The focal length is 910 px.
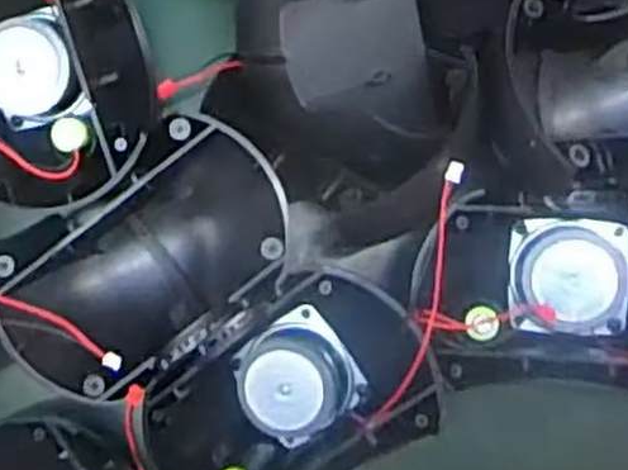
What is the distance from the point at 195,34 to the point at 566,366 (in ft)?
0.81

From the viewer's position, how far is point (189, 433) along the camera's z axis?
0.43m

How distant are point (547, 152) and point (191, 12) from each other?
0.684ft

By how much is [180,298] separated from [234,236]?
0.136 ft

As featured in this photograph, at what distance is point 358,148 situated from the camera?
38.1 centimetres

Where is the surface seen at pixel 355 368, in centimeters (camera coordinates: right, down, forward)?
(1.8, 6.1, 42.2)

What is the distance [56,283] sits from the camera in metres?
0.42

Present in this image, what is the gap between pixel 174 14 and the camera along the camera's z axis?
472 mm

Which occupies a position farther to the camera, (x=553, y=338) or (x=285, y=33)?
(x=553, y=338)

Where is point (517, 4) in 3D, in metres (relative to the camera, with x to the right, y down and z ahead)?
(0.082, -0.093, 0.373)

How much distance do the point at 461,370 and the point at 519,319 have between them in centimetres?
4.7

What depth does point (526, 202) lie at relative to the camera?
40.4 cm

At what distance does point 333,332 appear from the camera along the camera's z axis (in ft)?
1.39

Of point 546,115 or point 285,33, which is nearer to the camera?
point 285,33

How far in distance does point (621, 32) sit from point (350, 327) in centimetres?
19.1

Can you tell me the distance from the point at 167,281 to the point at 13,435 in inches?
4.05

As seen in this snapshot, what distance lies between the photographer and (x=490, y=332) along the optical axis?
1.314 feet

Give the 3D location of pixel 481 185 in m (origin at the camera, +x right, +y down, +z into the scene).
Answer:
(0.072, -0.021, 0.400)

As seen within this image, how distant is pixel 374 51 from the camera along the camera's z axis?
1.226 ft

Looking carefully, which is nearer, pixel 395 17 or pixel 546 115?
pixel 395 17

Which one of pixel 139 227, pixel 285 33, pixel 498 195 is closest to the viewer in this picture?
pixel 285 33

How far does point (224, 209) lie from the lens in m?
0.44

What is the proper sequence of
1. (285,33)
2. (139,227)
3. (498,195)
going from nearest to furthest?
(285,33)
(498,195)
(139,227)
